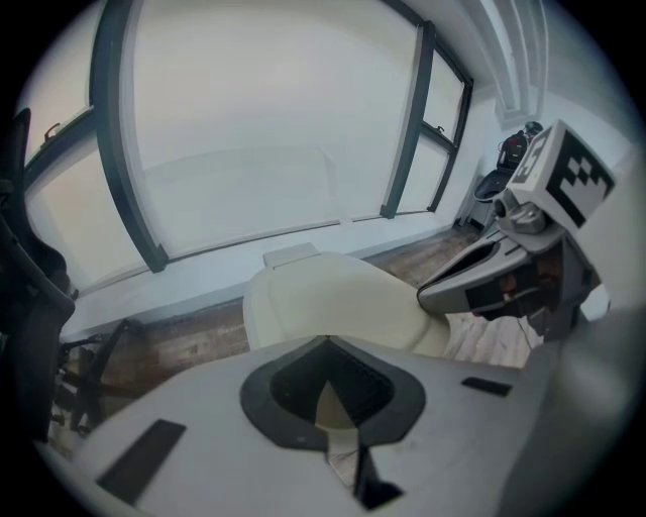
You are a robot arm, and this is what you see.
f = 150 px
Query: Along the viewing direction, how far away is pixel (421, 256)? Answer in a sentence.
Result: I'd say 106.8 cm.
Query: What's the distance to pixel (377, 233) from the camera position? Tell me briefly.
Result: Approximately 105.6 cm.
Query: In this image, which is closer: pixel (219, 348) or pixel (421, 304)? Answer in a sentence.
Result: Pixel (421, 304) is nearer the lens.
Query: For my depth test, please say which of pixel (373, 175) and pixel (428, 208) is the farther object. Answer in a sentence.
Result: I think pixel (428, 208).
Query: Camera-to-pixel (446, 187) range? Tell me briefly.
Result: Estimated at 148.7 cm.
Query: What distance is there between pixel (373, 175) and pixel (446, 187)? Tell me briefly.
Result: Approximately 125.9 cm.
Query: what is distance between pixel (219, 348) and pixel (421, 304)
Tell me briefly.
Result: Just about 66.1 cm.
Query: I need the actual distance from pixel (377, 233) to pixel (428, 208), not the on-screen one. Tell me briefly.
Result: Straight line: 132.8 cm.
